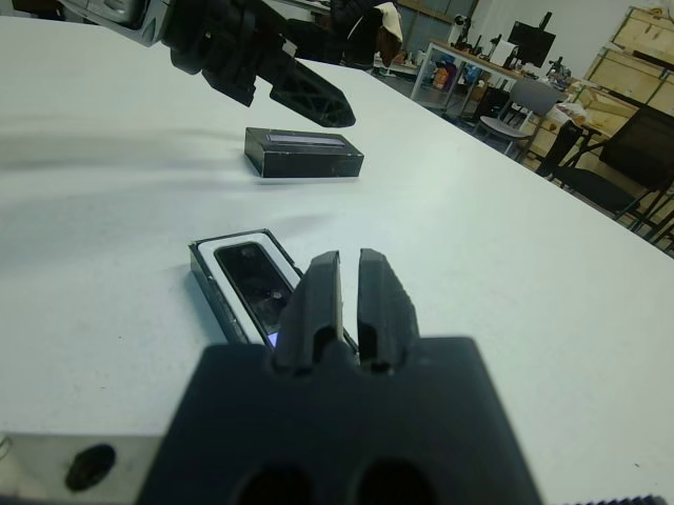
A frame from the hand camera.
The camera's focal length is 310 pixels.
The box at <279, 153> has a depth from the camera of 29 centimetres.
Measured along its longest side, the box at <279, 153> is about 12 centimetres.
